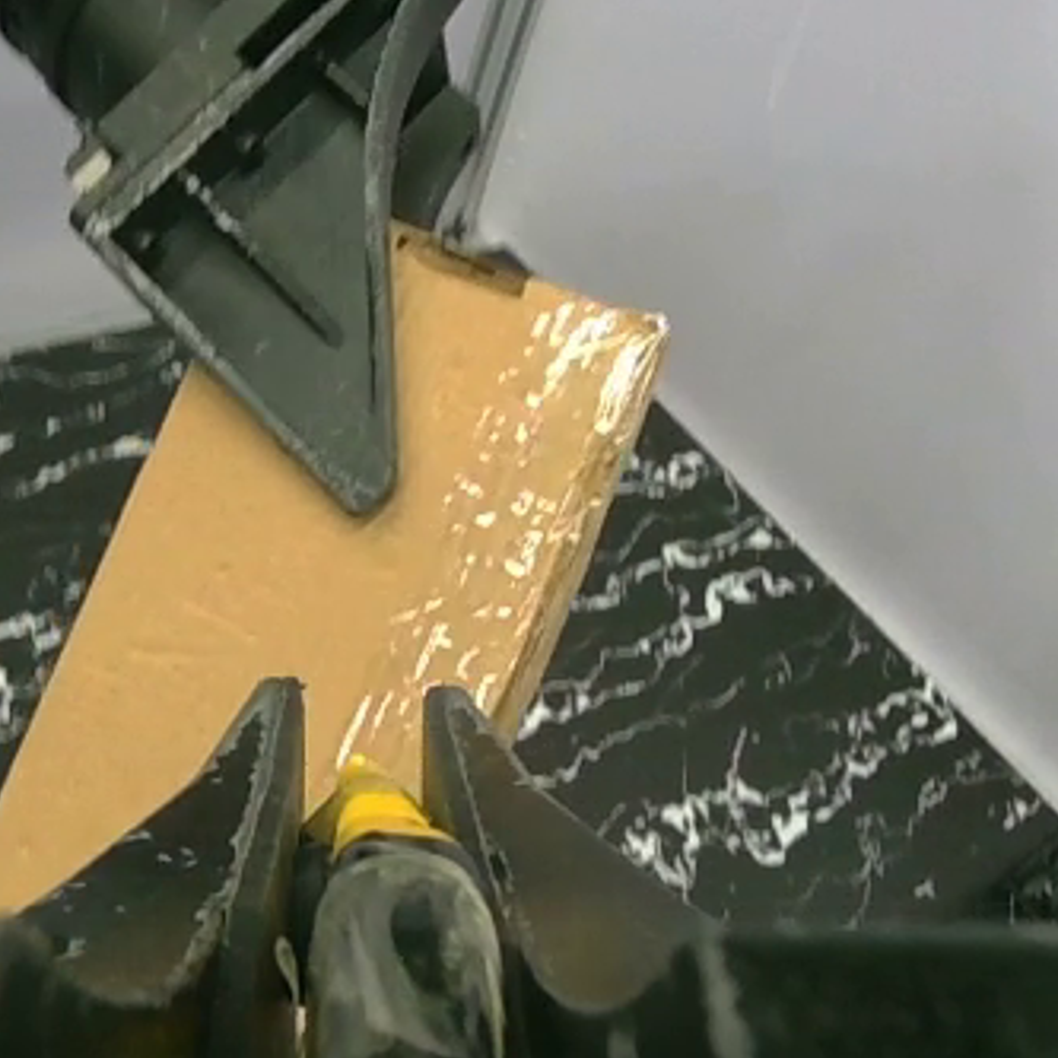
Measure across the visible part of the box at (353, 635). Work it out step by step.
Real size ≈ 9.7 cm
Opposite edges: (115, 531), (522, 710)
Apparent size = sqrt((522 - 115)^2 + (710 - 531)^2) = 445 px
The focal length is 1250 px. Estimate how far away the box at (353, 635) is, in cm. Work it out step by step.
Distance = focal length * real size / apparent size = 1250 * 9.7 / 445 = 27.2 cm
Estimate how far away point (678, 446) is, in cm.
94.0
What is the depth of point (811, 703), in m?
0.798
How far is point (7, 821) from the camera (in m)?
0.270
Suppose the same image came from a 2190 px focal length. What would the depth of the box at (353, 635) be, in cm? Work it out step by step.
Distance = focal length * real size / apparent size = 2190 * 9.7 / 445 = 47.7 cm
